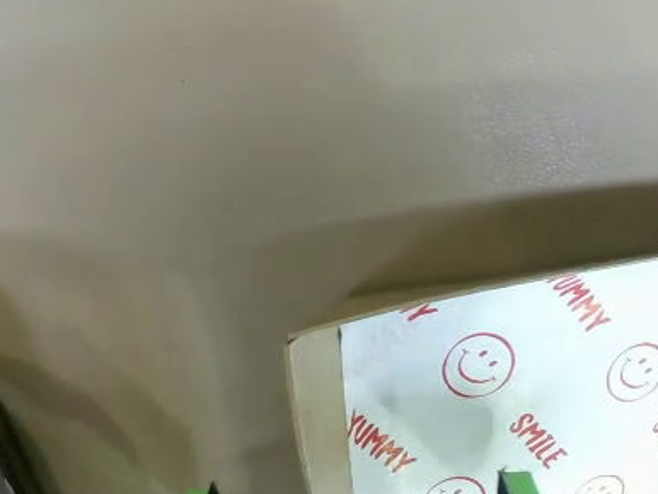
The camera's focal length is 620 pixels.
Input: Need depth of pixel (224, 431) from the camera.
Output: Approximately 14.5 centimeters.
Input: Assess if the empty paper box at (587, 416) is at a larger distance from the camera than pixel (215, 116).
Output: yes
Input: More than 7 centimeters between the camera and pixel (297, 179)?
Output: yes
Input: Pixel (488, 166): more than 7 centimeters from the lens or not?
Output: yes
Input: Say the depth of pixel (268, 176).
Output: Estimated at 12.5 centimeters.
